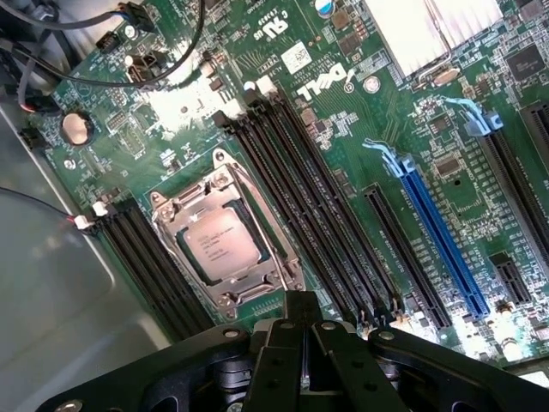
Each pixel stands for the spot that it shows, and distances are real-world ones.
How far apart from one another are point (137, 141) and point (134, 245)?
72mm

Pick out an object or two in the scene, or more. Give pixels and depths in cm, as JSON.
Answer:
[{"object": "motherboard", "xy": [343, 172], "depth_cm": 18.7}]

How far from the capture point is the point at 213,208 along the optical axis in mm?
207

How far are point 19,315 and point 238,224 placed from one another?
0.429ft

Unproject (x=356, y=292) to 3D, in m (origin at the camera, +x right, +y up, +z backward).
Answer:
(0.049, -0.049, -0.202)

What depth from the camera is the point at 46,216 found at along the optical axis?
224mm

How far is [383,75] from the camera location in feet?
0.555

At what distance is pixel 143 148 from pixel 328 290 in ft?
0.482

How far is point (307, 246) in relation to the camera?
201 millimetres

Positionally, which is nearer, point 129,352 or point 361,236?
point 361,236

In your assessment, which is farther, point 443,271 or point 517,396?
point 443,271

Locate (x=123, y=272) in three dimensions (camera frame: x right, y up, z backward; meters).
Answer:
(-0.112, -0.047, -0.251)

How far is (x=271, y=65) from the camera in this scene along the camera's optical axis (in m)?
0.182

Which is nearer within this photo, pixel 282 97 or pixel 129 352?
pixel 282 97

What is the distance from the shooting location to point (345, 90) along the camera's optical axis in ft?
0.576

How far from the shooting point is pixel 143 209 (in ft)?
0.758

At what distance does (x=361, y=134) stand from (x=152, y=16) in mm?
136

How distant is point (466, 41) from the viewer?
152 mm
